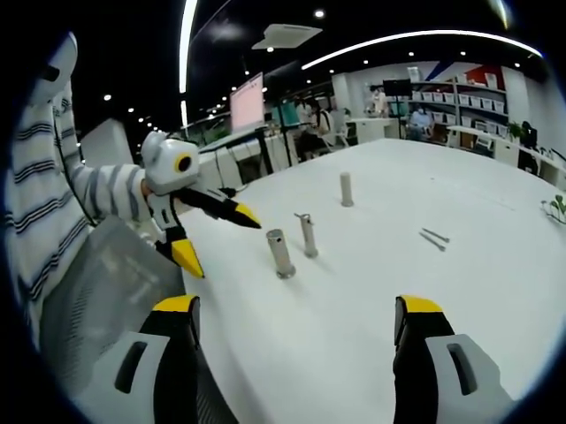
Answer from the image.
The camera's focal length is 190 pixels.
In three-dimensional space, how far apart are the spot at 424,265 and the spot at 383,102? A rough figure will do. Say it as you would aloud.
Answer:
Four thousand five hundred thirty millimetres
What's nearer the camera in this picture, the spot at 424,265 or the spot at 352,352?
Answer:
The spot at 352,352
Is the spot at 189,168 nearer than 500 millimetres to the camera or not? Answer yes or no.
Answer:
Yes
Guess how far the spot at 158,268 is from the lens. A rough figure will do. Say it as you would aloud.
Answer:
Two hundred forty-five millimetres
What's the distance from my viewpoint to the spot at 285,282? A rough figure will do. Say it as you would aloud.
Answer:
Two hundred twenty-seven millimetres
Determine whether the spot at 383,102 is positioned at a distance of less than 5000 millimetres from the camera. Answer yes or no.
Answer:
Yes
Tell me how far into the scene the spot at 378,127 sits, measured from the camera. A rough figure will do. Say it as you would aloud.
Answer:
Two thousand nine hundred fifty-nine millimetres
